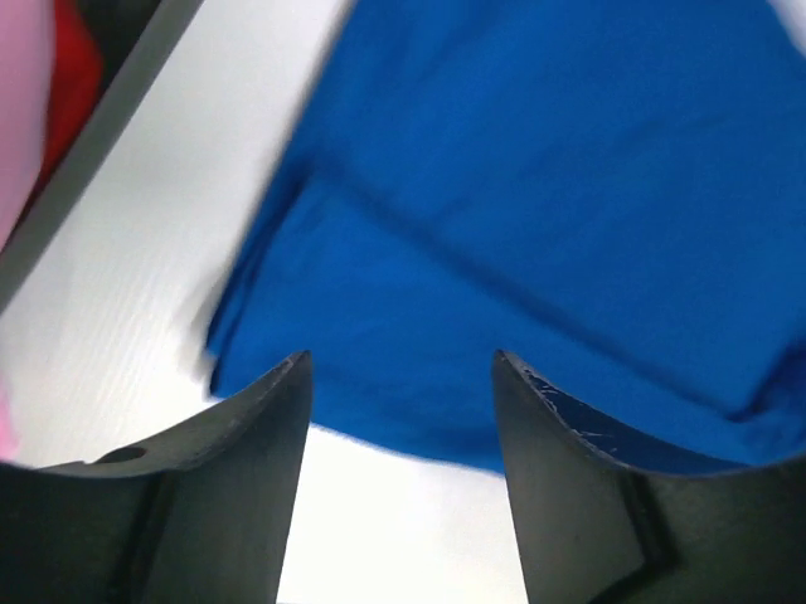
I need to line up with the pink cloth at pixel (18,116). How far sideways?
[a] left by 9.8 centimeters
[b] right by 9.8 centimeters
a
I need to know whether the blue cloth at pixel (561,183) is less than 10 centimeters from the hand's fingertips.
[a] No
[b] Yes
a
The pink cloth at pixel (18,116): still ahead of the fingertips after they advance 1.8 centimeters in the direction they face?
[a] Yes
[b] No
a
